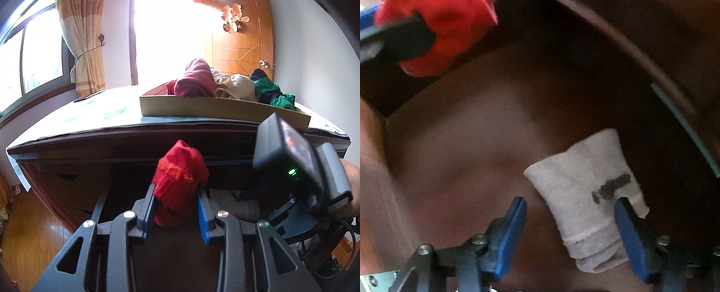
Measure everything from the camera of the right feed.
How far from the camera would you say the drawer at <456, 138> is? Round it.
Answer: 17cm.
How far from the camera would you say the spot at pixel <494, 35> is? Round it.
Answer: 21cm.
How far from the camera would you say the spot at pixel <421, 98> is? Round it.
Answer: 19cm.
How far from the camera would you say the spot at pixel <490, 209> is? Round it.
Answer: 14cm.
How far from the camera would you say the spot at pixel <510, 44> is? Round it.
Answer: 21cm.
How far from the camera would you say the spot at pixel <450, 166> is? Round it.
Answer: 16cm.
